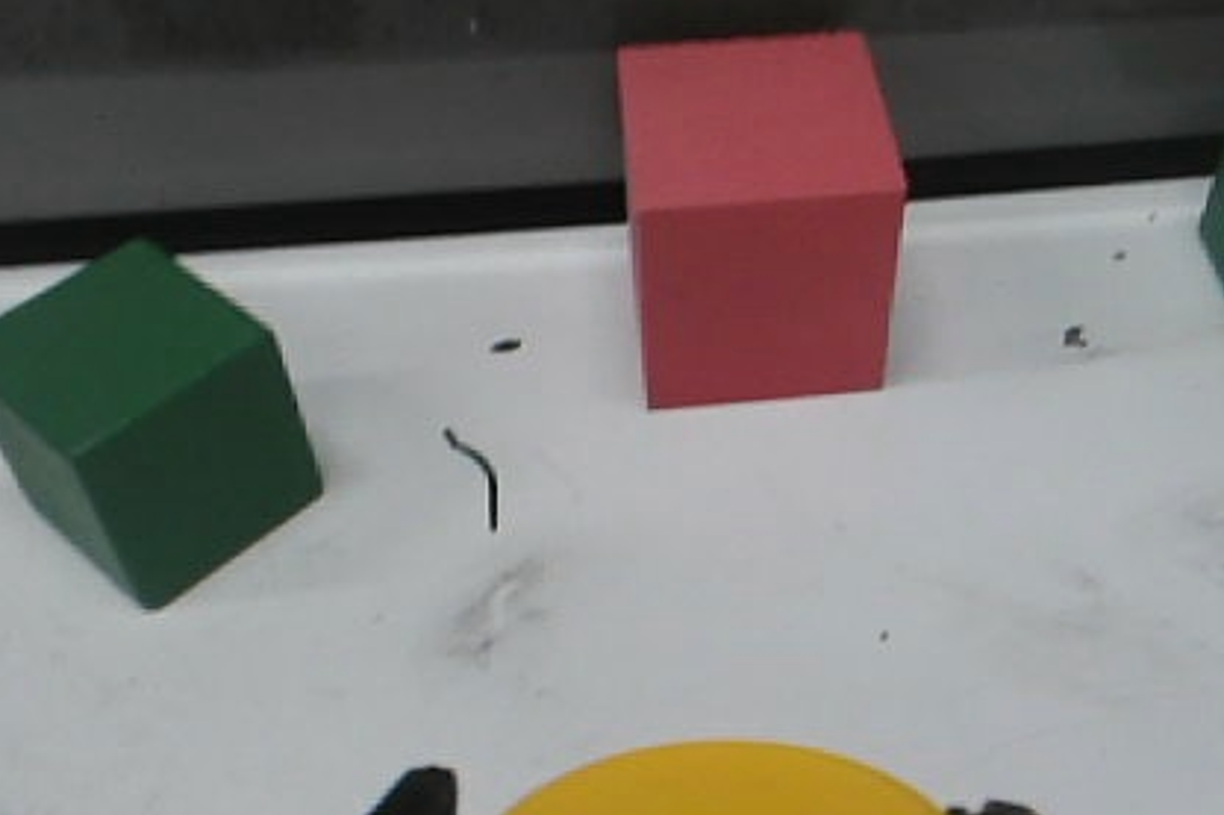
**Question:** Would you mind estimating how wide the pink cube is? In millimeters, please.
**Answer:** 58 mm.

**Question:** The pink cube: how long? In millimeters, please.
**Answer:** 83 mm.

